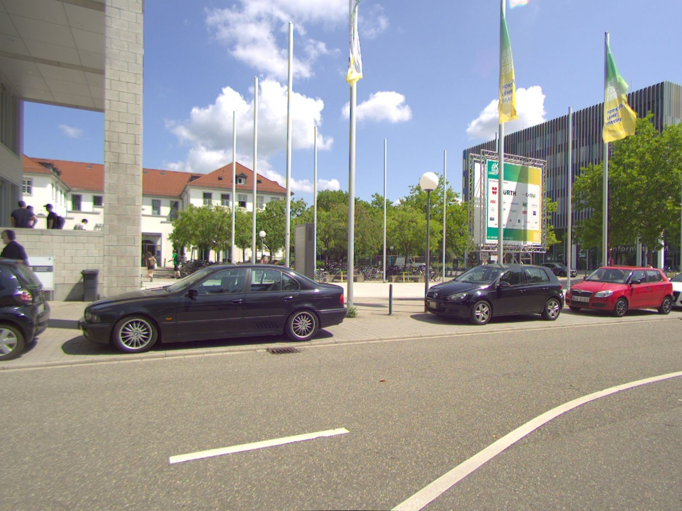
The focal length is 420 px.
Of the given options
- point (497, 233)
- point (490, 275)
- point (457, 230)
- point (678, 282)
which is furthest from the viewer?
point (457, 230)

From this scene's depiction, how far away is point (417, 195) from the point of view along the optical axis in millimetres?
51960

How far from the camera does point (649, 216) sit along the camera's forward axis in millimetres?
29015

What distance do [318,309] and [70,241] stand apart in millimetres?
9250

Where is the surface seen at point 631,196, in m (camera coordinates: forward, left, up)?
(28.12, -19.82, 3.88)

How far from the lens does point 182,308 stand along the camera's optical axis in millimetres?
7053

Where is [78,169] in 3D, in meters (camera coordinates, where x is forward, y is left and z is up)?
(68.82, 42.22, 13.26)

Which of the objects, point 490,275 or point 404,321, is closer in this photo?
point 404,321

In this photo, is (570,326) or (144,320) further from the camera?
(570,326)

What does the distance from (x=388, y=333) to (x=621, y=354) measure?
13.4 ft

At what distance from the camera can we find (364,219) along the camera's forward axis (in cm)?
3414

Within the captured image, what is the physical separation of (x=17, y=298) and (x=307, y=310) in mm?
4540

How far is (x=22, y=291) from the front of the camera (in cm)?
651

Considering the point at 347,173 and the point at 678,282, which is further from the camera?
the point at 678,282

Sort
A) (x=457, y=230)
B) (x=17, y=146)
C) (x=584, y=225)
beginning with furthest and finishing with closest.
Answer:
(x=457, y=230), (x=584, y=225), (x=17, y=146)

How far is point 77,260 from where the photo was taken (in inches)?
513

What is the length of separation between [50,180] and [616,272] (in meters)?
63.2

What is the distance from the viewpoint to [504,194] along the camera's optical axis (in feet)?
52.1

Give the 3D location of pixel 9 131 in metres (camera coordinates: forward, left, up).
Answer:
(21.07, 16.25, 5.84)

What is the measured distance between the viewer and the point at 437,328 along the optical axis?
940cm

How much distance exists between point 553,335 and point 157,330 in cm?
769

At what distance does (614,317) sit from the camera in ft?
39.1

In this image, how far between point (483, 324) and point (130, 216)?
8.17 m
